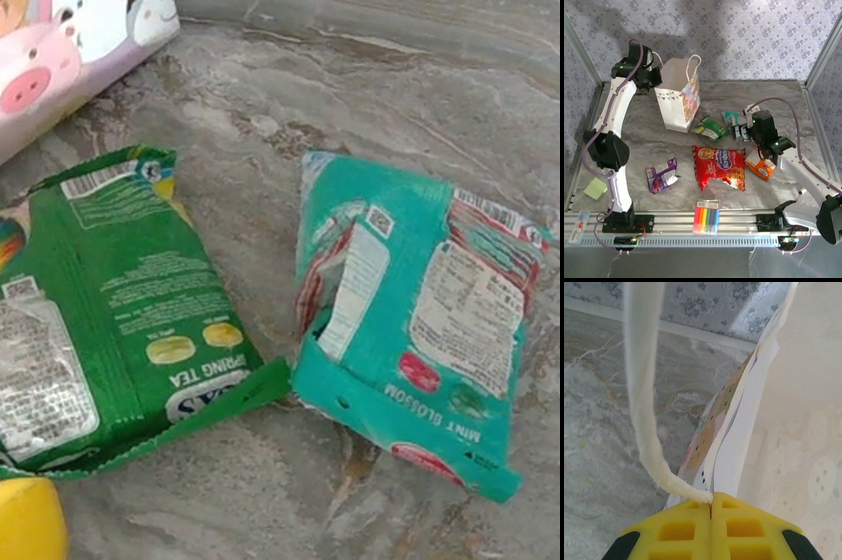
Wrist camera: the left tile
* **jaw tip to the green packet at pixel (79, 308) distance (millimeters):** 198
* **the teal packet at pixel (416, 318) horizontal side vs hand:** right
